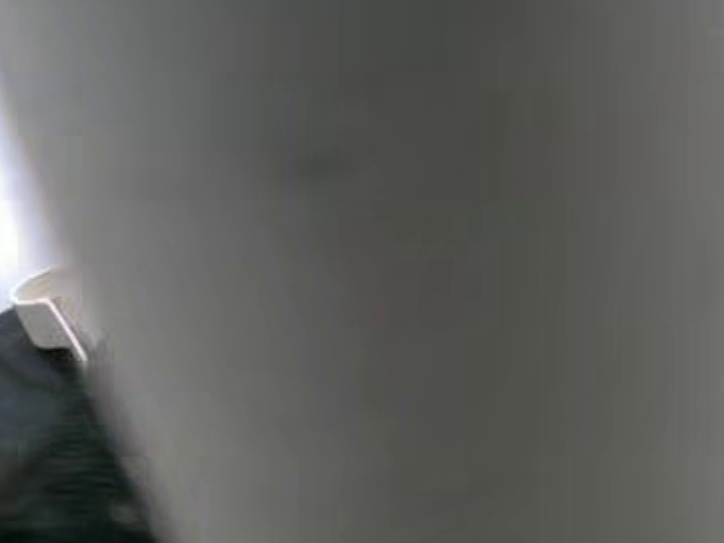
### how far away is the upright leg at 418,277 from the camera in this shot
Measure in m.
Its depth is about 0.049m.

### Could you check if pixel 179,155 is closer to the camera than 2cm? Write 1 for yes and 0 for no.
0

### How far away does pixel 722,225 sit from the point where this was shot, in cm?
Maybe 5.0cm.

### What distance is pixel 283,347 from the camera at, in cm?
Pixel 283,347 sits about 5.2cm away.

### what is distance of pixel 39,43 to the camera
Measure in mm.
That's 48mm.

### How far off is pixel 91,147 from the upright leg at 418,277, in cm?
2.2cm or so.

